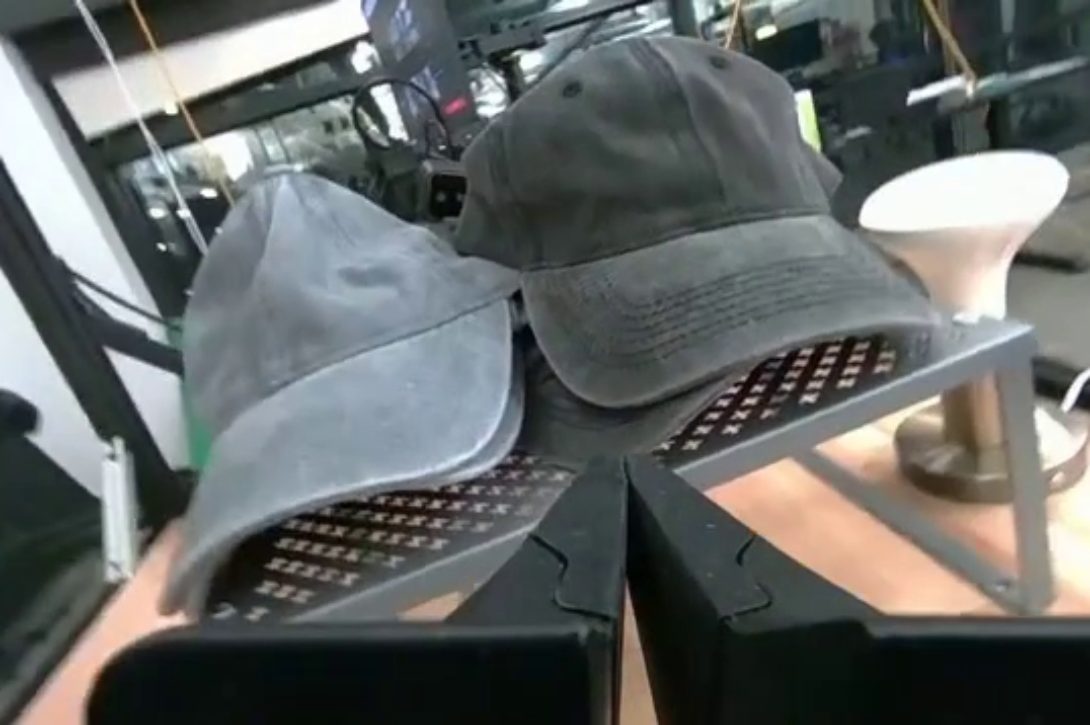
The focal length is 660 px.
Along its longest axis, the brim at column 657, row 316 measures 5.4 in.
